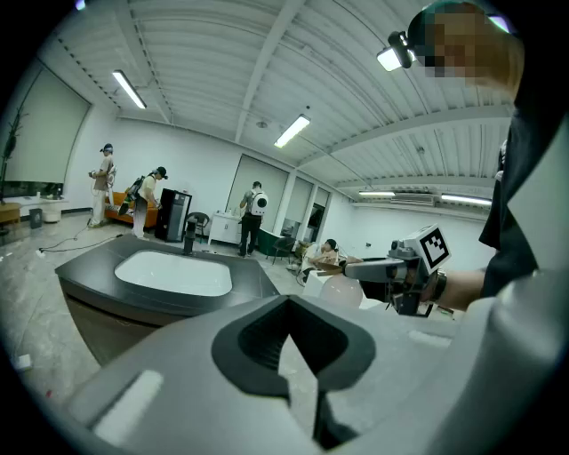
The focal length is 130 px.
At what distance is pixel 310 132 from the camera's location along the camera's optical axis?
229.2 centimetres

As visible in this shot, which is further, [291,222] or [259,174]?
[291,222]

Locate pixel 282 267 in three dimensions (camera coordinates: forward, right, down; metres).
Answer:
(2.900, -0.078, 0.868)

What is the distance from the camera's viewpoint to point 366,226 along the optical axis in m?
4.571

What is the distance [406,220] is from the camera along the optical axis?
3341mm

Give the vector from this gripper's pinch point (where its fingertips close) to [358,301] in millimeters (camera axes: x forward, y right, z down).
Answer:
(97, 123, 78)

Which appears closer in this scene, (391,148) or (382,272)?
(382,272)

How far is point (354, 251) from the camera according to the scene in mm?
4878

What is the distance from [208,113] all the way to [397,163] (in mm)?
4190

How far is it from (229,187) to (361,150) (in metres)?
3.268

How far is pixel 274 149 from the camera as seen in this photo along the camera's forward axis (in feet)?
11.027

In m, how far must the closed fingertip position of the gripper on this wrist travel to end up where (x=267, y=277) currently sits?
0.557

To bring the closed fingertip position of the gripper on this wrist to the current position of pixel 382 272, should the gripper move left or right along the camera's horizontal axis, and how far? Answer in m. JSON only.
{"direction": "right", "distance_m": 0.142}

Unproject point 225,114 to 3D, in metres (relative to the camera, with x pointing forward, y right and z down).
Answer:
(2.138, -1.253, -2.386)

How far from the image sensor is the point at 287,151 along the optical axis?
10.931 ft

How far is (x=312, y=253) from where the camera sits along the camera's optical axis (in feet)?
7.656

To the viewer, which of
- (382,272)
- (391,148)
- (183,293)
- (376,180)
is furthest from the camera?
(376,180)

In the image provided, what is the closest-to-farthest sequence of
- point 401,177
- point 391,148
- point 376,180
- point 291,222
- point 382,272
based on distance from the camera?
1. point 382,272
2. point 391,148
3. point 401,177
4. point 376,180
5. point 291,222

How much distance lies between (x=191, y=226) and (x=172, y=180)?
11.118 ft

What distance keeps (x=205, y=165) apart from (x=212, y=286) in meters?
3.609

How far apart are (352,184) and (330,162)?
1.208 m

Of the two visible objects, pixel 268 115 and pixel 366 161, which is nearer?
pixel 268 115

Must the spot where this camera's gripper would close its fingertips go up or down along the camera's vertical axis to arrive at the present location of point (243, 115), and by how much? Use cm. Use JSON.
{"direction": "up", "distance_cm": 209.2}

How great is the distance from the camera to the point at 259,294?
0.476 metres

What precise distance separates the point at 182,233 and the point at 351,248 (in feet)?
17.958

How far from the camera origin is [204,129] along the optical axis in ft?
8.505

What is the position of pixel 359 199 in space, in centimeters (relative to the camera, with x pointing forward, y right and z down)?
(480.6, 288.8, -115.4)
